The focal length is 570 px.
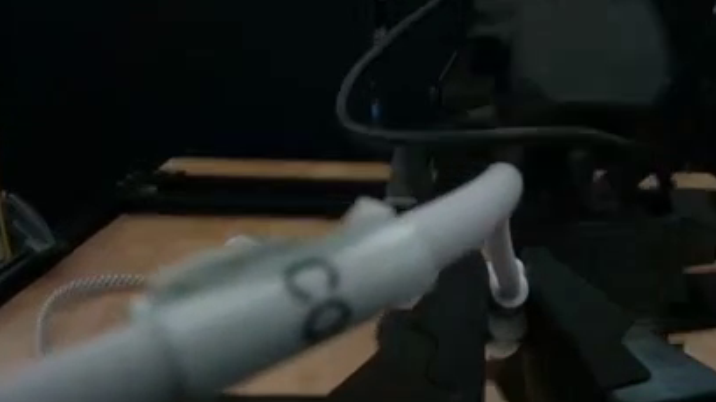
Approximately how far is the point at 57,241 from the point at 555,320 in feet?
1.762

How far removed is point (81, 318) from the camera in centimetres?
46.3

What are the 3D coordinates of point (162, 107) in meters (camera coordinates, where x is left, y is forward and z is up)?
(0.392, 1.222, 0.192)

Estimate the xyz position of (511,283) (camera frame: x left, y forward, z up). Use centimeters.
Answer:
(-2.4, 8.7, -1.3)

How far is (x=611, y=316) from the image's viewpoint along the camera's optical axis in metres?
0.072

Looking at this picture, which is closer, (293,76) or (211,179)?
(211,179)

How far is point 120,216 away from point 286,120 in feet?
1.847

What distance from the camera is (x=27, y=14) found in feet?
4.020

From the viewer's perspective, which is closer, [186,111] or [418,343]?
[418,343]

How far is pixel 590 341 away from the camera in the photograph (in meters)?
0.066

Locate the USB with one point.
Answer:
(406, 248)

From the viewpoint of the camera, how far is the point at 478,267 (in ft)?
0.301

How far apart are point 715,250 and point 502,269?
167mm

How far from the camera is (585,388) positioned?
60mm

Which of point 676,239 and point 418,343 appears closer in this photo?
point 418,343

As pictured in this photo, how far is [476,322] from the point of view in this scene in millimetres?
73

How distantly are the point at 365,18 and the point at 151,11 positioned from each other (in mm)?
421

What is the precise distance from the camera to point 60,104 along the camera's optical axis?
1.282 metres
